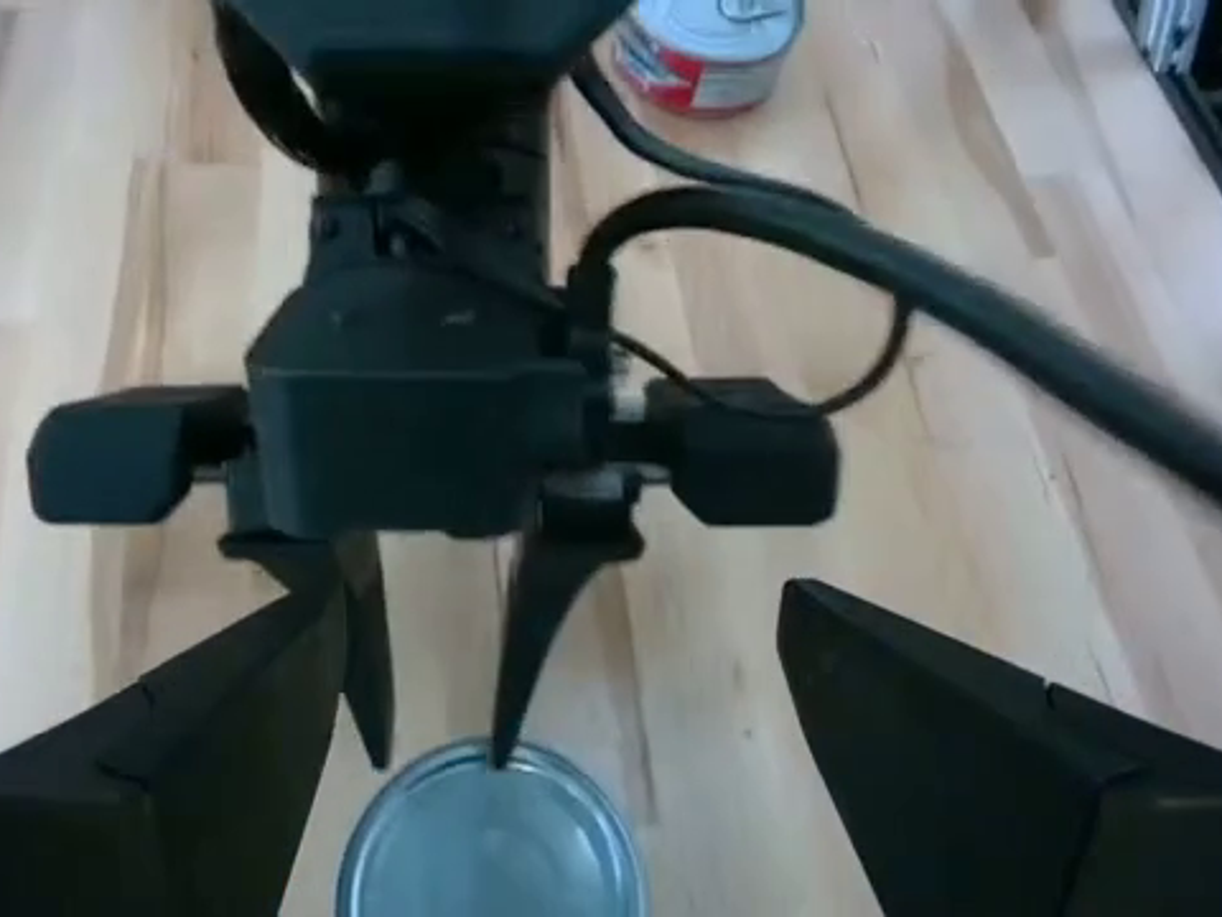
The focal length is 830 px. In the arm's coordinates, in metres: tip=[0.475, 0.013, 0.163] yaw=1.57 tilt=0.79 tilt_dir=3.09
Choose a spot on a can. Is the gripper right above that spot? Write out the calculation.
Can: pixel (492, 829)
Going straight down, the gripper lands at: (513, 727)
Error right in the picture: about -0.004 m
Error up in the picture: about -0.023 m
Picture right, in the arm's axes = (cos(yaw), sin(yaw)) = (cos(1.57), sin(1.57)) = (0.001, 1.000)
Picture up, in the arm's axes = (-sin(yaw), cos(yaw)) = (-1.000, 0.001)
Move = error right * picture right + error up * picture up = -0.004 * (0.001, 1.000) + (-0.023) * (-1.000, 0.001) = (0.023, -0.004) m
Target = tip + move = (0.475, 0.013) + (0.023, -0.004) = (0.498, 0.009) m
Distance to move = sqrt(0.023^2 + (-0.004)^2) = 0.023 m
Lined up (within 0.02 m)? 0.023 >= 0.02, so no
